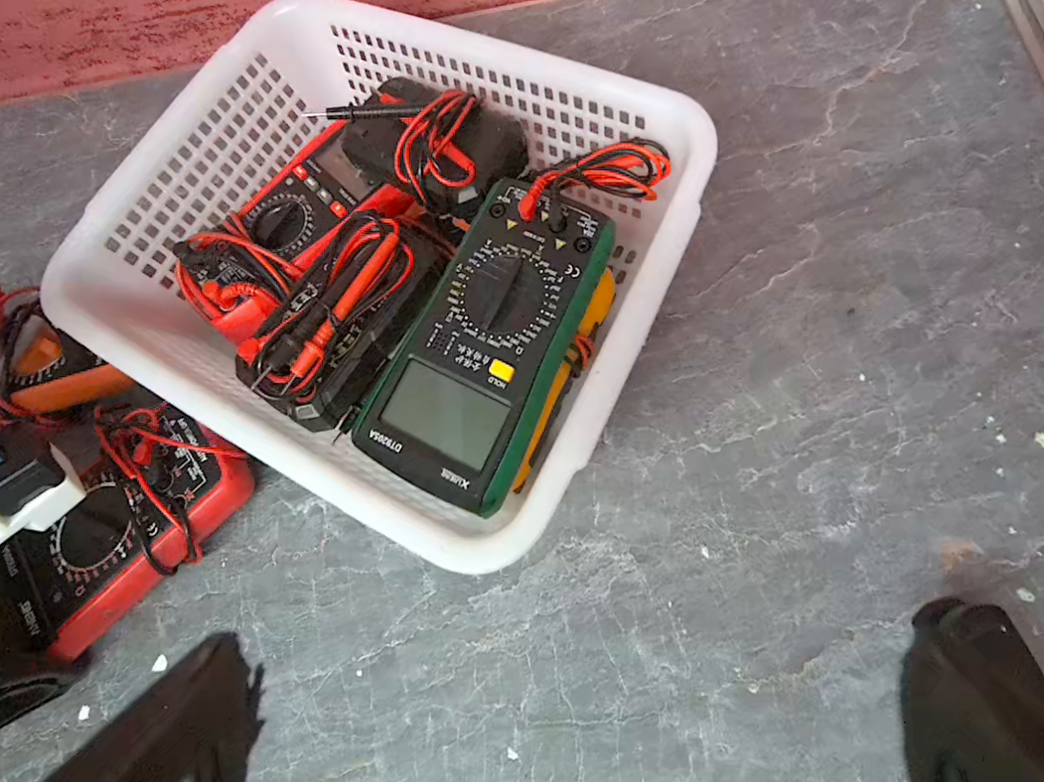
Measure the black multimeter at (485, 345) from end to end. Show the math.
Real span ≈ 16.1 cm
Opposite edges: (419, 487), (555, 200)
Span in pixels = √((555 - 419)² + (487 - 200)²) = 318 px
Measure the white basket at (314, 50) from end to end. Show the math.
Real span ≈ 26.6 cm
Opposite edges: (260, 459), (509, 43)
Span in pixels = √((509 - 260)² + (459 - 43)²) = 485 px
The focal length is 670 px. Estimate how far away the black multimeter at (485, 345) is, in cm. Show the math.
Depth = focal length × real span / span in pixels = 670 × 16.1 / 318 = 33.9 cm
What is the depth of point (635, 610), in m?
0.366
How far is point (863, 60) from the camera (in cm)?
50.0
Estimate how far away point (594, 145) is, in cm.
43.0
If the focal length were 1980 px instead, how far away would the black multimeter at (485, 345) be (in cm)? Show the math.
Depth = focal length × real span / span in pixels = 1980 × 16.1 / 318 = 100.2 cm
